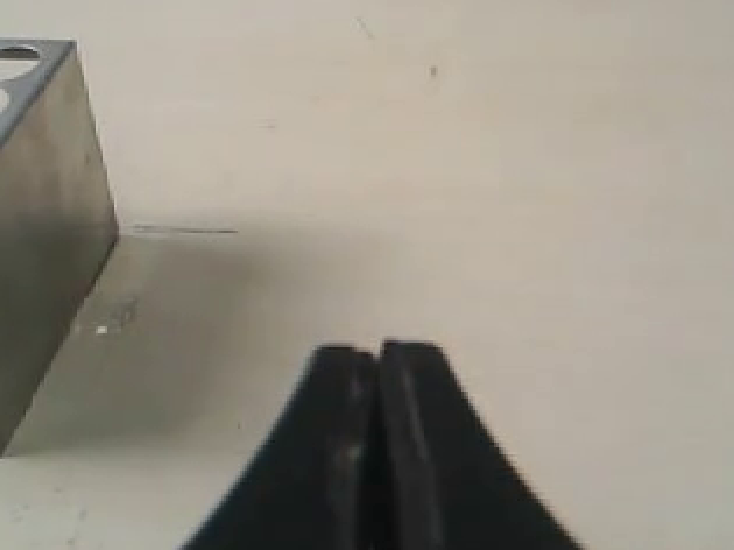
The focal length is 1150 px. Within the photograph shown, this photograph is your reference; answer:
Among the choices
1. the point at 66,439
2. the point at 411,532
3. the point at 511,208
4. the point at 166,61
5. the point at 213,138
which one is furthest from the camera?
the point at 166,61

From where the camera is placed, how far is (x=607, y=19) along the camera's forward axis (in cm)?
55.7

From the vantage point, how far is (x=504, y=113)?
1.636 ft

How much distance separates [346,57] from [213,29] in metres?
0.077

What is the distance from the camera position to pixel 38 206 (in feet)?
1.255

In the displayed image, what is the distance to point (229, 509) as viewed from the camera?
0.087 m

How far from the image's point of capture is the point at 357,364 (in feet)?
0.367

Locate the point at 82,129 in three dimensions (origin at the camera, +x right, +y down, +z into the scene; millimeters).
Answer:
(-102, -52, 412)

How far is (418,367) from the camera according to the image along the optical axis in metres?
0.112

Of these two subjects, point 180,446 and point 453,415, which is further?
point 180,446

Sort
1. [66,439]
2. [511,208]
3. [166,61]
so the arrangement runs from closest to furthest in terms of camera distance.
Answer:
[66,439]
[511,208]
[166,61]

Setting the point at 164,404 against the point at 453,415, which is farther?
the point at 164,404

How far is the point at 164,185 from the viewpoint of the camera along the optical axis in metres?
0.474

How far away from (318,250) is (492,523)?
1.155ft

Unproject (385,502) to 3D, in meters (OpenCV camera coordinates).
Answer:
(0.002, 0.019, 0.102)

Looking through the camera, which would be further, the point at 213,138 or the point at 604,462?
the point at 213,138

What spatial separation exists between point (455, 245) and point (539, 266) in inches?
1.30

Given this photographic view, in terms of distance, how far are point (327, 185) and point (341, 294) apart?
0.068 meters

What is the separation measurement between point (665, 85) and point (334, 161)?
0.155 meters

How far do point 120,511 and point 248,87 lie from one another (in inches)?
9.35

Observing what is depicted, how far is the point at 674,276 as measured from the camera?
1.345 ft

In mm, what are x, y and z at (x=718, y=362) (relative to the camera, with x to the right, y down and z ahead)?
(114, 28, 378)

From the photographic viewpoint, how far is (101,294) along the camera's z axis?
424 mm
